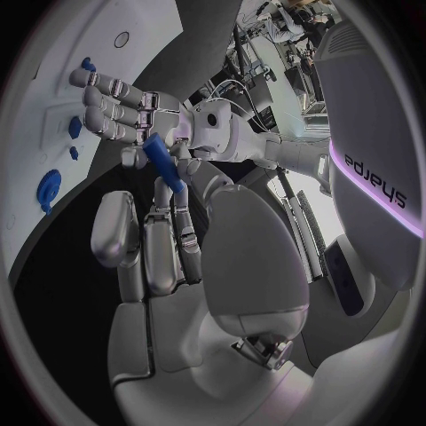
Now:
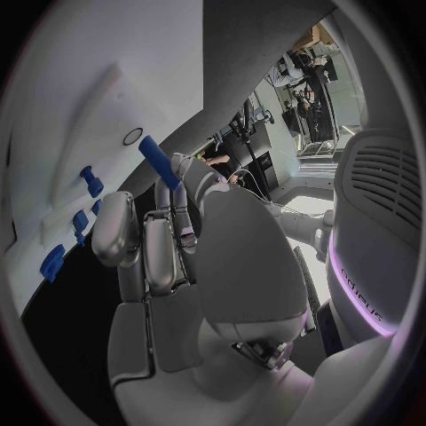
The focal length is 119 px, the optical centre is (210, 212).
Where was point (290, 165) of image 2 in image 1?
[295, 126]
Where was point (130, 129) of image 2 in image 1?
[119, 31]
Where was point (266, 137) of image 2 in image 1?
[267, 91]
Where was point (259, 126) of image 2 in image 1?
[259, 80]
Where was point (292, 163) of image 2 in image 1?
[297, 124]
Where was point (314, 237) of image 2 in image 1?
[318, 168]
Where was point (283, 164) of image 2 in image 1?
[288, 125]
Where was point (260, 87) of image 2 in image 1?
[257, 42]
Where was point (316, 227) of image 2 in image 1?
[319, 155]
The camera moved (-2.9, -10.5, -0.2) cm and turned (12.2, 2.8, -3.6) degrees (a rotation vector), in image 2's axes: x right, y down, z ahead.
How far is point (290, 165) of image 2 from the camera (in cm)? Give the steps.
In image 1: (295, 126)
Lens distortion: too large to triangulate
Estimated depth ≈ 282.9 cm
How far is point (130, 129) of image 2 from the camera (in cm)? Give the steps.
In image 1: (119, 31)
Lens distortion: too large to triangulate
Estimated depth ≈ 7.9 cm
